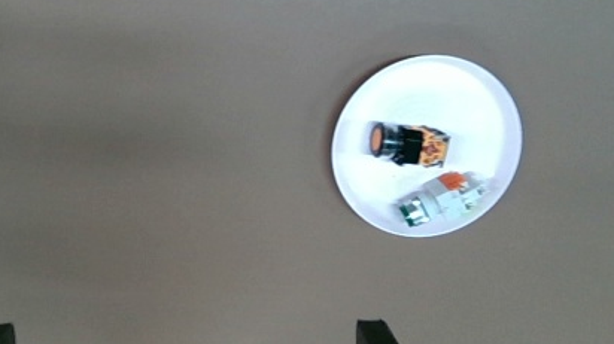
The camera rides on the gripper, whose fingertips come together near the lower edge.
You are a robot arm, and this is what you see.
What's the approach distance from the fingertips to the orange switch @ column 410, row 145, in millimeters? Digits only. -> 381
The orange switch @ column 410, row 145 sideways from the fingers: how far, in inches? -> right 7.5
